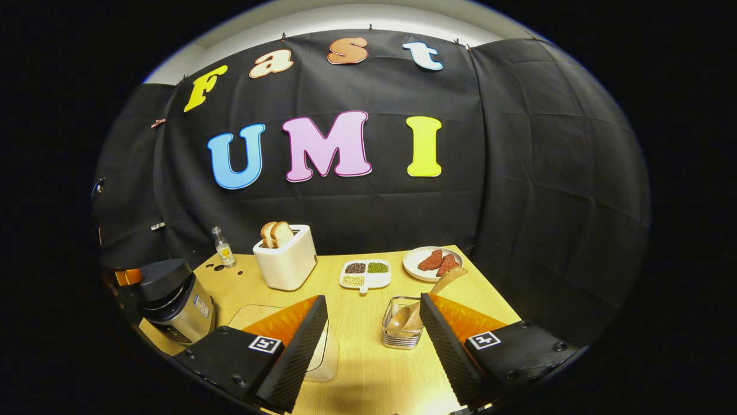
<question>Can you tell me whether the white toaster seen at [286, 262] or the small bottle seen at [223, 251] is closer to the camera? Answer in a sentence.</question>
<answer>The white toaster is nearer the lens.</answer>
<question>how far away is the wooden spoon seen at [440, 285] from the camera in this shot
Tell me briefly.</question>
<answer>Roughly 27 centimeters.</answer>
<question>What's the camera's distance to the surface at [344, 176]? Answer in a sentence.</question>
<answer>The camera is 75 centimeters from the surface at [344, 176].</answer>
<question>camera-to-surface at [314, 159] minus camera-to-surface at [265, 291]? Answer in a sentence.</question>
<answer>The surface at [314, 159] is farther by 23 centimeters.</answer>
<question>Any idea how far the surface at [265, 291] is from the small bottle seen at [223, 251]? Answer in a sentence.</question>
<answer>The distance is about 28 centimeters.</answer>
